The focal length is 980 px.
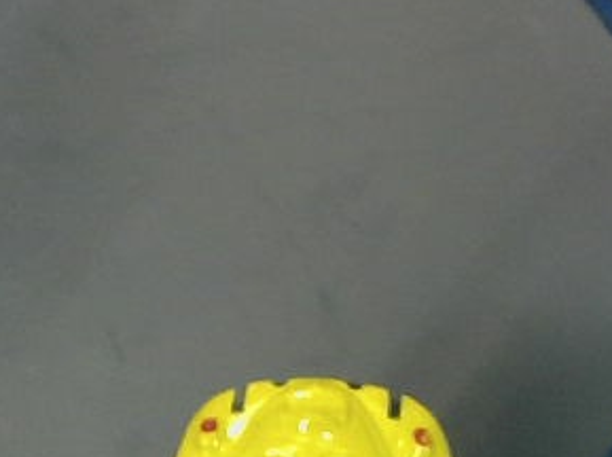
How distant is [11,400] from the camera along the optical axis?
28.0 centimetres

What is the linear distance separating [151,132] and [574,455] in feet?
0.55

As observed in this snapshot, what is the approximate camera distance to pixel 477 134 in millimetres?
307

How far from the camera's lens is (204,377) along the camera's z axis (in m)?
0.29

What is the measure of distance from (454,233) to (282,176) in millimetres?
56

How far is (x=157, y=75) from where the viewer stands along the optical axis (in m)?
0.29

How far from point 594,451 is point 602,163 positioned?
9.1 centimetres

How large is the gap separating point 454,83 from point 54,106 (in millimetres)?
120

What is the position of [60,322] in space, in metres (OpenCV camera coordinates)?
(-0.072, 0.028, 0.283)

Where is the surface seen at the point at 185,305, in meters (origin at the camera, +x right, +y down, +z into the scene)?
(-0.036, 0.023, 0.290)

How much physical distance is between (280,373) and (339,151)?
0.07 metres

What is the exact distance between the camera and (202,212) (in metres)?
0.29

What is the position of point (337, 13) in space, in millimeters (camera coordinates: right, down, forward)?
(9, -63, 300)

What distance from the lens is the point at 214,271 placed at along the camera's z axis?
11.49 inches

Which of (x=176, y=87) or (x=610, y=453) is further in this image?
(x=610, y=453)

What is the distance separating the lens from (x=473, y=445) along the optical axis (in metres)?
0.30

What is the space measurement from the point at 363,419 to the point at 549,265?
0.17 meters

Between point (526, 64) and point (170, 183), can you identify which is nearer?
point (170, 183)

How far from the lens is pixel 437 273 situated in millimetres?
304

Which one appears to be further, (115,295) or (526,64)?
(526,64)

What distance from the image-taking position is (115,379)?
286 mm
